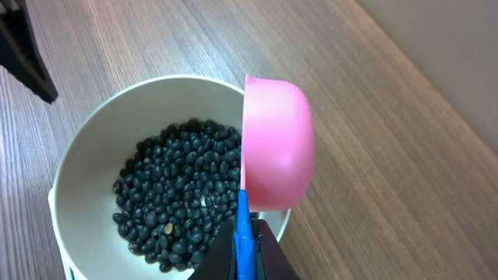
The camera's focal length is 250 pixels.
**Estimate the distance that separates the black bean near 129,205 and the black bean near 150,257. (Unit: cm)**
~4.6 cm.

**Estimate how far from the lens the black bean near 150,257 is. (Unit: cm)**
~20.1 cm.

